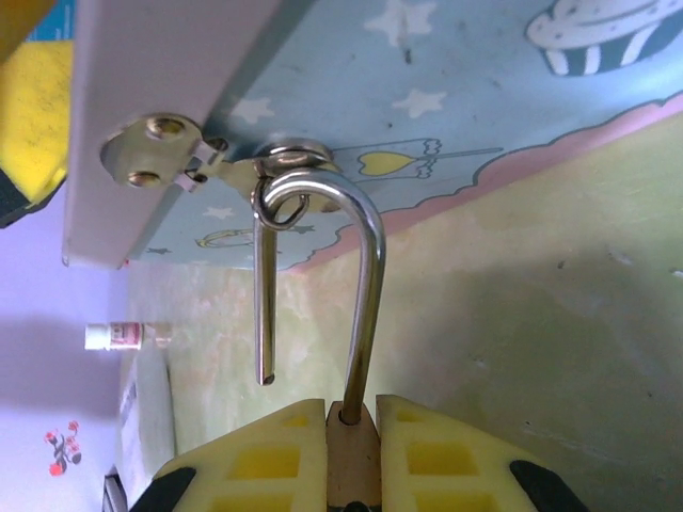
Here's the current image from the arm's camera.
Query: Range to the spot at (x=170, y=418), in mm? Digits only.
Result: 293
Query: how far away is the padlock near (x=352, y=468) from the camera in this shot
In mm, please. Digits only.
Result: 77
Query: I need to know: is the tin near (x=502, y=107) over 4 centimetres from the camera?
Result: yes
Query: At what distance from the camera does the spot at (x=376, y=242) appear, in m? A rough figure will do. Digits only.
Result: 0.07
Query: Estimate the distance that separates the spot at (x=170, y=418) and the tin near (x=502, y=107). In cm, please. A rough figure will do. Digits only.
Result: 31
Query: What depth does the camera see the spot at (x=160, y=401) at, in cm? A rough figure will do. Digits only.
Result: 30
